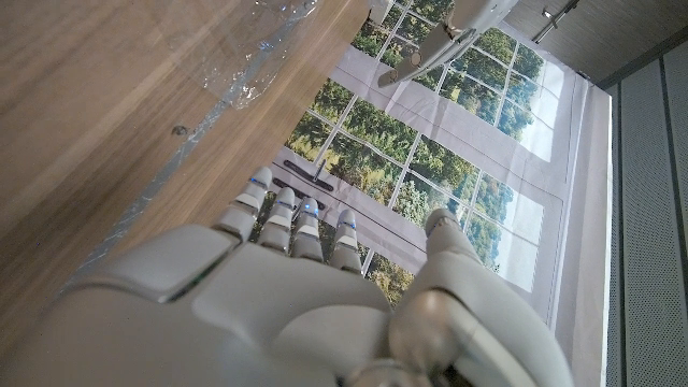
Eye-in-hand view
Query: Of the two, the spot at (186,158) and the spot at (601,234), which is closest to the camera? Reply in plain English.
Result: The spot at (186,158) is closer.
Query: Depth ordering question: the spot at (506,63) in front of the spot at (453,163) relative to the camera? Write 1 for yes and 0 for no.
Result: 0
Query: From the camera, how far is the spot at (97,34)? Reply in plain English.
Result: Looks like 0.13 metres.
Query: I'd like the distance from the camera to the spot at (244,126). Reply in plain English.
Result: Maybe 0.33 metres.
Query: What depth would a depth sensor at the camera report for the spot at (617,155)? Reply in plain English.
Result: I'd estimate 1.44 metres.
Query: Give an estimate of the distance between the spot at (244,126) and the spot at (601,234). Reply in plain English.
Result: approx 0.95 metres
Query: Work out how far the spot at (186,158) is from the spot at (453,163). Reply in plain English.
Result: I'd say 0.60 metres.
